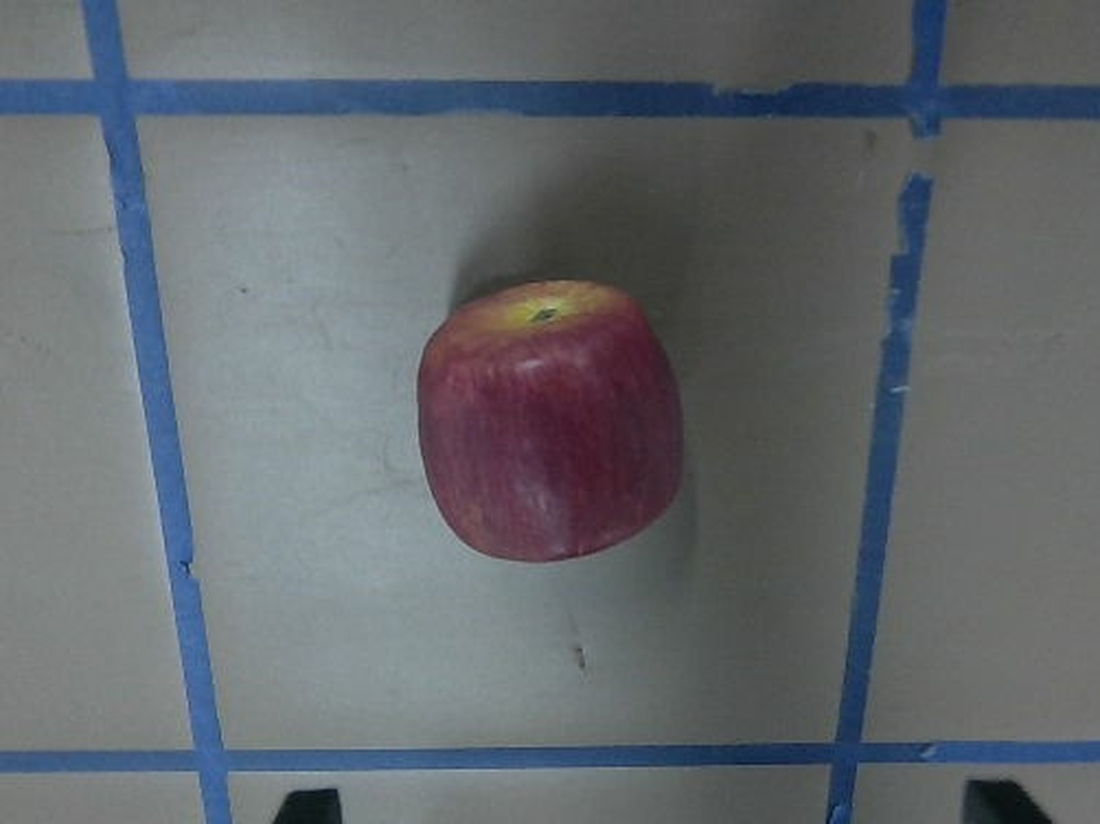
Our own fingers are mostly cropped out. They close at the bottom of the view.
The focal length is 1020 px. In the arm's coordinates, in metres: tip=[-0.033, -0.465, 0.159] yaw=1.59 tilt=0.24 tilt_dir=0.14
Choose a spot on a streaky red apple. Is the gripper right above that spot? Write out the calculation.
Streaky red apple: pixel (548, 388)
Going straight down, the gripper lands at: (602, 512)
Gap right in the picture ≈ -0.013 m
Gap up in the picture ≈ 0.034 m
Picture right, in the arm's axes = (cos(yaw), sin(yaw)) = (cos(1.59), sin(1.59)) = (-0.019, 1.000)
Picture up, in the arm's axes = (-sin(yaw), cos(yaw)) = (-1.000, -0.019)
Move = gap right × picture right + gap up × picture up = -0.013 × (-0.019, 1.000) + 0.034 × (-1.000, -0.019) = (-0.034, -0.014) m
New position = tip + move = (-0.033, -0.465) + (-0.034, -0.014) = (-0.067, -0.479) m
Length of the move = √((-0.034)² + (-0.014)²) = 0.037 m
Lined up (within 0.02 m)? 0.037 ≥ 0.02, so no
